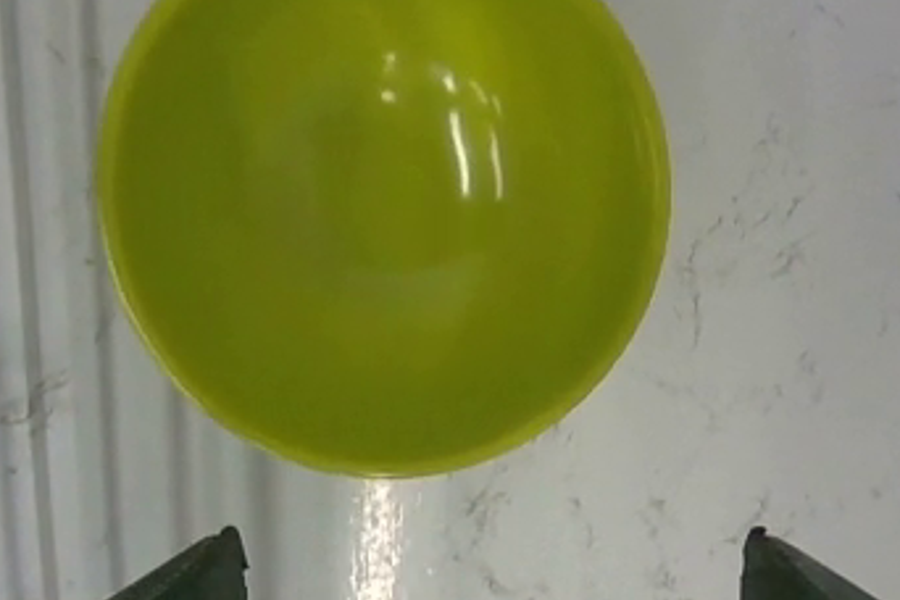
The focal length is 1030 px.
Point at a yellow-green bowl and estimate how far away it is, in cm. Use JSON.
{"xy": [388, 180], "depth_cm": 24.3}
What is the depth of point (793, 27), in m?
0.261
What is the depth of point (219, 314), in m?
0.219
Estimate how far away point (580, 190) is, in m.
0.229
